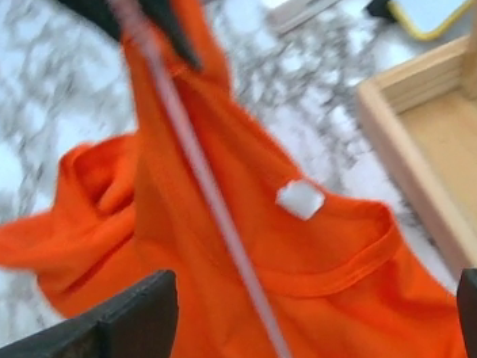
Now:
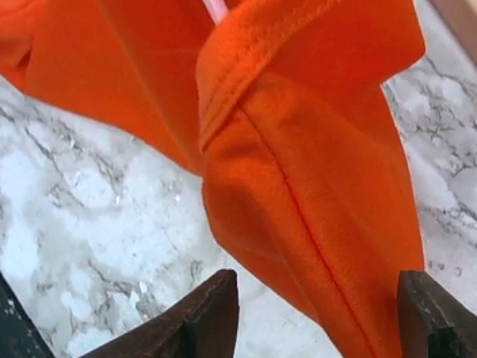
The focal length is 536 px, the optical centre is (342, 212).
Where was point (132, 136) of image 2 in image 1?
out of view
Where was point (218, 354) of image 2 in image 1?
on the gripper
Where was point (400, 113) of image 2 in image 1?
out of view
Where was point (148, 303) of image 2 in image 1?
out of view
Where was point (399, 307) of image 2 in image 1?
on the gripper
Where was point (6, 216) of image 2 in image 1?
out of view
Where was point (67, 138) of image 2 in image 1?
out of view
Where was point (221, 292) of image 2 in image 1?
on the gripper
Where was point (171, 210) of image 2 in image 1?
out of view
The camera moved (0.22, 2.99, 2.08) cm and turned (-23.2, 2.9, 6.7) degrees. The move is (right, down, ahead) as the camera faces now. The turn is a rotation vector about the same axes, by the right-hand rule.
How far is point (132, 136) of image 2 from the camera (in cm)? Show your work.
Match in image 1: out of view, so can't triangulate
Depth by eye ≈ 38.9 cm
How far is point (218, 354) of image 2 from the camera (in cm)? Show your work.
Match in image 1: it moves with the camera, so can't triangulate
Depth by eye ≈ 12.0 cm
